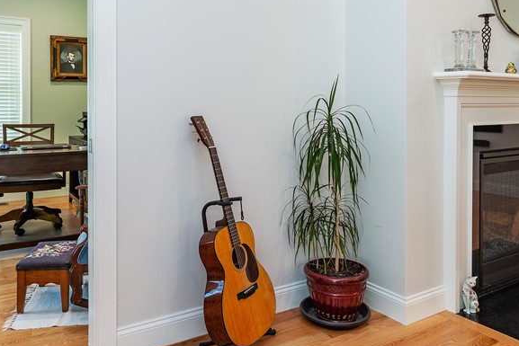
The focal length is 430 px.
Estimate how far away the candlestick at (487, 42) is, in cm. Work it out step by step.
Endpoints: (487, 12), (482, 70)
True size ≈ 31.9 cm
Size in the image = √((487 − 482)² + (70 − 12)²) = 58 px
Distance = focal length × true size / size in the image = 430 × 31.9 / 58 = 236.5 cm
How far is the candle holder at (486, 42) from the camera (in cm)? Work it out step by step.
Endpoints: (486, 12), (486, 71)
True size ≈ 32.9 cm
Size in the image = 71 − 12 = 59 px
Distance = focal length × true size / size in the image = 430 × 32.9 / 59 = 239.8 cm
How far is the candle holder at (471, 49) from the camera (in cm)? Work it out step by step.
Endpoints: (472, 30), (472, 70)
True size ≈ 21.5 cm
Size in the image = 70 − 30 = 40 px
Distance = focal length × true size / size in the image = 430 × 21.5 / 40 = 231.1 cm
